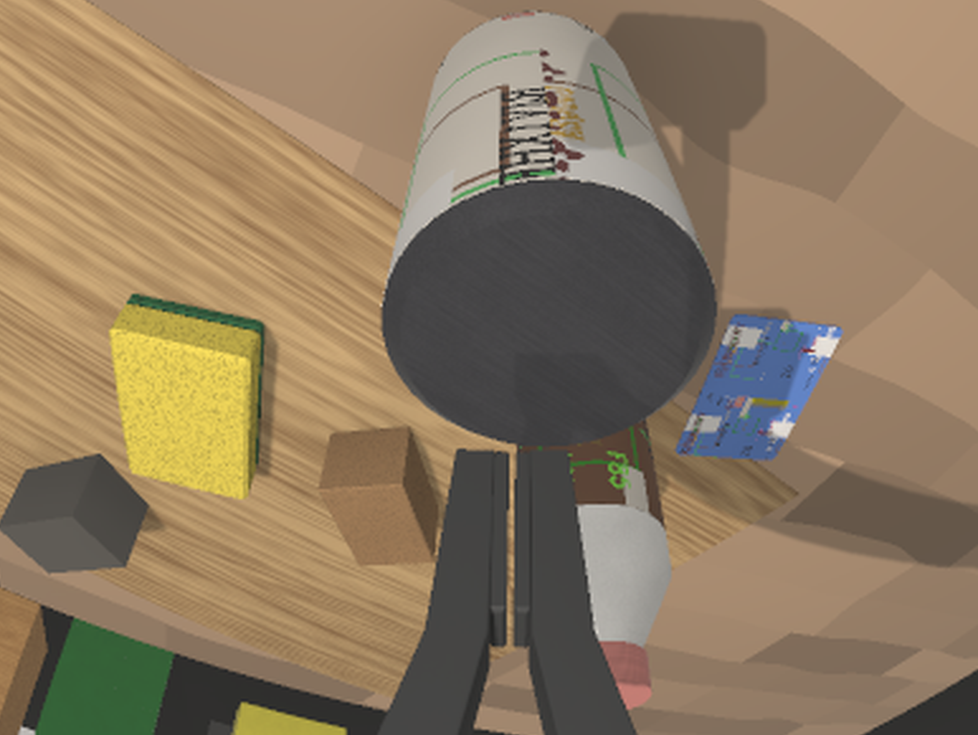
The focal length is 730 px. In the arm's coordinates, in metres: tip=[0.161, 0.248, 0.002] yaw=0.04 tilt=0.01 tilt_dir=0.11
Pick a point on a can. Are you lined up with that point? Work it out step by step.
Can: pixel (543, 244)
Spot straight below the gripper: (511, 311)
Error right in the image ≈ 0.006 m
Error up in the image ≈ 0.015 m
Image right, in the arm's axes = (cos(yaw), sin(yaw)) = (cos(0.04), sin(0.04)) = (0.999, 0.040)
Image up, in the arm's axes = (-sin(yaw), cos(yaw)) = (-0.040, 0.999)
Move = error right * image right + error up * image up = 0.006 * (0.999, 0.040) + 0.015 * (-0.040, 0.999) = (0.005, 0.015) m
New position = tip + move = (0.161, 0.248) + (0.005, 0.015) = (0.166, 0.263) m
Distance to move = sqrt(0.005^2 + 0.015^2) = 0.016 m
Lined up (within 0.02 m)? 0.016 < 0.02, so yes
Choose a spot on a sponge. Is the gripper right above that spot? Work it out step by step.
Sponge: pixel (188, 394)
Spot straight below the gripper: (511, 311)
Error right in the image ≈ -0.133 m
Error up in the image ≈ -0.117 m
Image right, in the arm's axes = (cos(yaw), sin(yaw)) = (cos(0.04), sin(0.04)) = (0.999, 0.040)
Image up, in the arm's axes = (-sin(yaw), cos(yaw)) = (-0.040, 0.999)
Move = error right * image right + error up * image up = -0.133 * (0.999, 0.040) + (-0.117) * (-0.040, 0.999) = (-0.128, -0.122) m
New position = tip + move = (0.161, 0.248) + (-0.128, -0.122) = (0.033, 0.126) m
Distance to move = sqrt((-0.128)^2 + (-0.122)^2) = 0.177 m
Lined up (within 0.02 m)? 0.177 >= 0.02, so no
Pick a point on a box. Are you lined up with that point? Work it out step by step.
Box: pixel (381, 495)
Spot straight below the gripper: (511, 311)
Error right in the image ≈ -0.056 m
Error up in the image ≈ -0.168 m
Image right, in the arm's axes = (cos(yaw), sin(yaw)) = (cos(0.04), sin(0.04)) = (0.999, 0.040)
Image up, in the arm's axes = (-sin(yaw), cos(yaw)) = (-0.040, 0.999)
Move = error right * image right + error up * image up = -0.056 * (0.999, 0.040) + (-0.168) * (-0.040, 0.999) = (-0.049, -0.170) m
New position = tip + move = (0.161, 0.248) + (-0.049, -0.170) = (0.112, 0.078) m
Distance to move = sqrt((-0.049)^2 + (-0.170)^2) = 0.177 m
Lined up (within 0.02 m)? 0.177 >= 0.02, so no
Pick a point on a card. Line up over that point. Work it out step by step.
Card: pixel (756, 386)
Spot straight below the gripper: (511, 311)
Error right in the image ≈ 0.110 m
Error up in the image ≈ -0.136 m
Image right, in the arm's axes = (cos(yaw), sin(yaw)) = (cos(0.04), sin(0.04)) = (0.999, 0.040)
Image up, in the arm's axes = (-sin(yaw), cos(yaw)) = (-0.040, 0.999)
Move = error right * image right + error up * image up = 0.110 * (0.999, 0.040) + (-0.136) * (-0.040, 0.999) = (0.115, -0.131) m
New position = tip + move = (0.161, 0.248) + (0.115, -0.131) = (0.276, 0.117) m
Distance to move = sqrt(0.115^2 + (-0.131)^2) = 0.174 m
Lined up already (within 0.02 m)? 0.174 >= 0.02, so no
